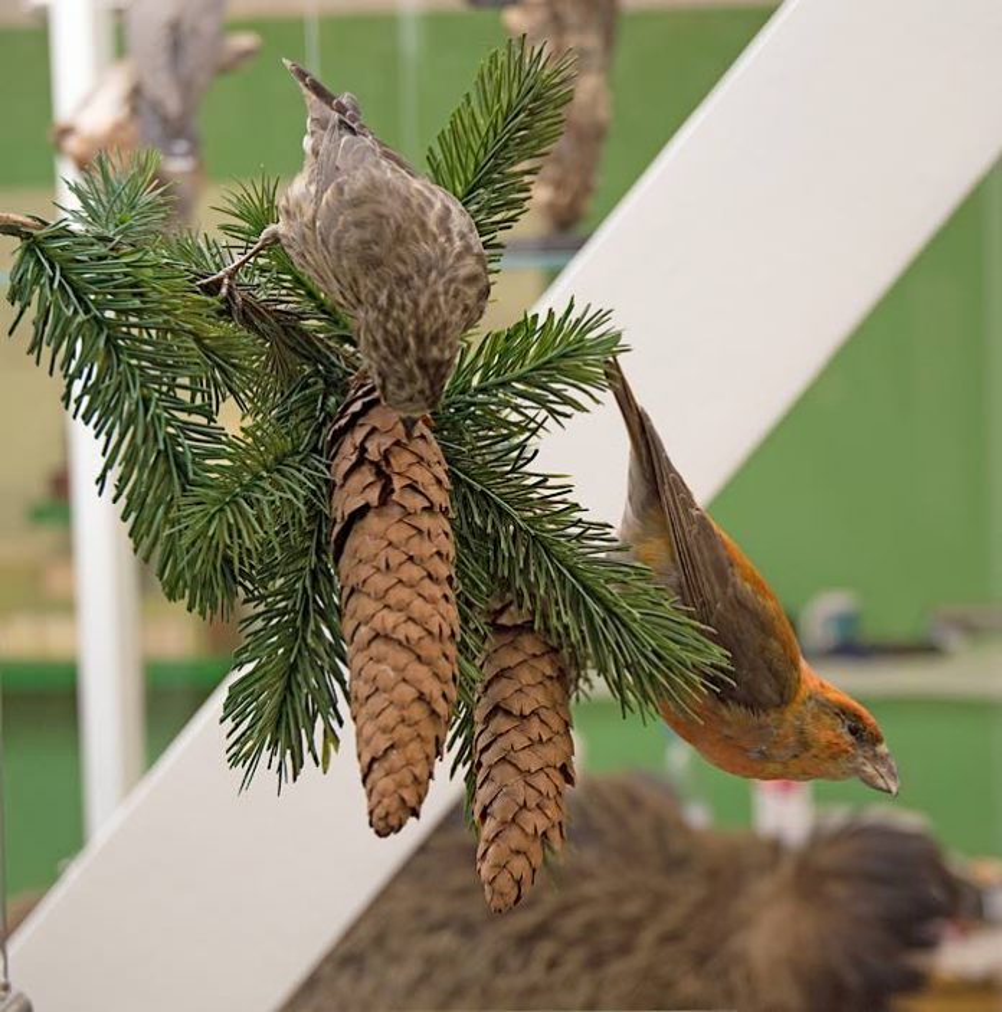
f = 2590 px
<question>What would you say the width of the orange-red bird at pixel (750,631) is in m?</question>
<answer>0.049</answer>
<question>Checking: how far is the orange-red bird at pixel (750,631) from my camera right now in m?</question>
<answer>0.820</answer>
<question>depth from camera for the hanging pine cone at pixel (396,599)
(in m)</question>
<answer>0.699</answer>
